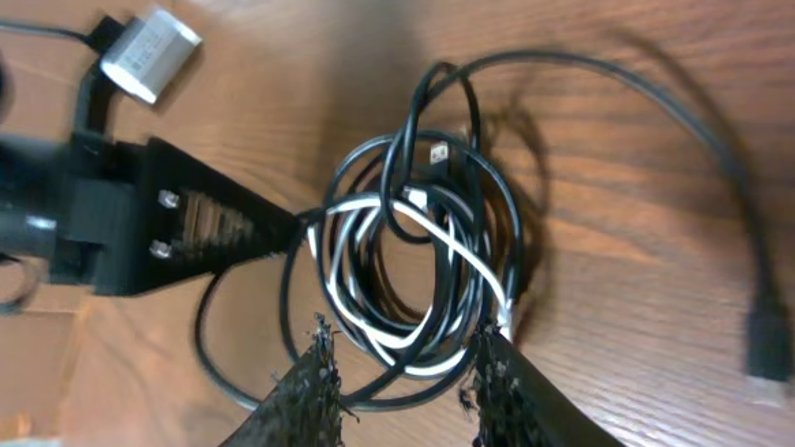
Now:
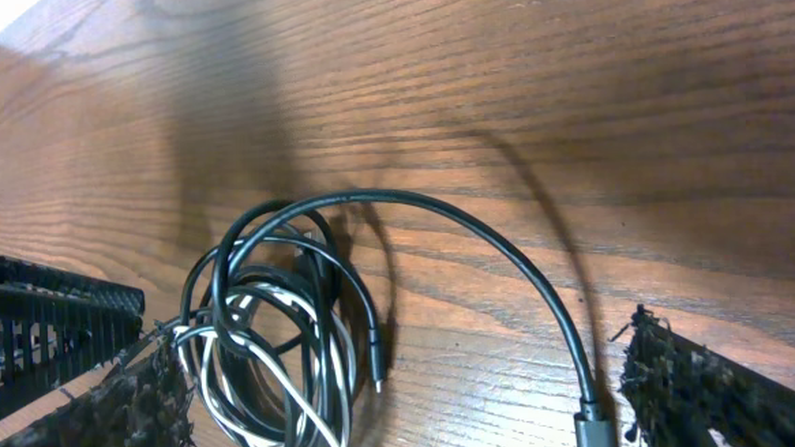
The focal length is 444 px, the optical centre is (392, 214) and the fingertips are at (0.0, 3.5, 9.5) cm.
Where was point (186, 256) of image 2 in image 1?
[319, 174]
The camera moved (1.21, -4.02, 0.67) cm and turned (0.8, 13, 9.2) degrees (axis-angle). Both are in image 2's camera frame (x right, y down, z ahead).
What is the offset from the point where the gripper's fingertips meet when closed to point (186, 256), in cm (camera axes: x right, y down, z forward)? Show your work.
Match in image 1: (319, 174)
Lens distortion: small
Without the rotation = (319, 174) rotated by (-0.8, -13, -9.2) degrees = (205, 199)
Parallax in y = 199 - 256 = -57 px
Pixels from centre = 199 - 214 = -15 px
Depth = (focal length * move down - pixels from centre * move ahead) / parallax = (444 * (-4.02) - (-15) * 0.67) / (-57) = (-1784.88 - (-10.05)) / (-57) = -1774.83 / (-57) = 31.1 cm
Right of the camera ~ -14.6 cm
Down from the camera ~ 3.0 cm
Offset = (right, down, depth) - fingertips = (-14.6, 3.0, 31.1) - (0.0, 3.5, 9.5) = (-14.6, -0.5, 21.6) cm
Would closing now pinch that exact spot? no
